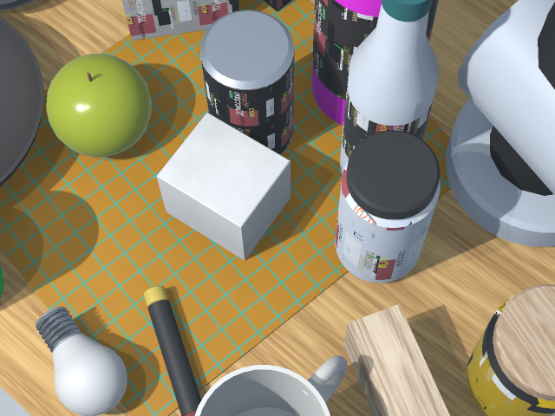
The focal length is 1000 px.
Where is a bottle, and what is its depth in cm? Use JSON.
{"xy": [391, 76], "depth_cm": 63.4}
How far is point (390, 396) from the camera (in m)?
0.663
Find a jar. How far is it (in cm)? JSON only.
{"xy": [386, 204], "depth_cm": 63.3}
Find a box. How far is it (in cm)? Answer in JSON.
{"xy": [225, 185], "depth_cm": 71.2}
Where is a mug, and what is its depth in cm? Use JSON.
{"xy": [273, 391], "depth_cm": 66.4}
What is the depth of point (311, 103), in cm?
81.4
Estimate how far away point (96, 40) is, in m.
0.844
